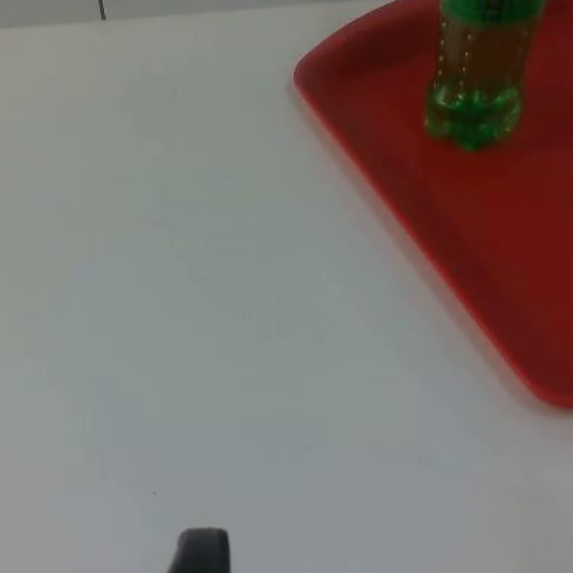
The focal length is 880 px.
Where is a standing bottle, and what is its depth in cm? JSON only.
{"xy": [476, 62], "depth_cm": 55.1}
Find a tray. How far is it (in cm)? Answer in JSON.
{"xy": [534, 259], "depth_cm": 52.9}
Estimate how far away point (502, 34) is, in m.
0.529
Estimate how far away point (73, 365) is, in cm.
50.7
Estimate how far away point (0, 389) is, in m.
0.500
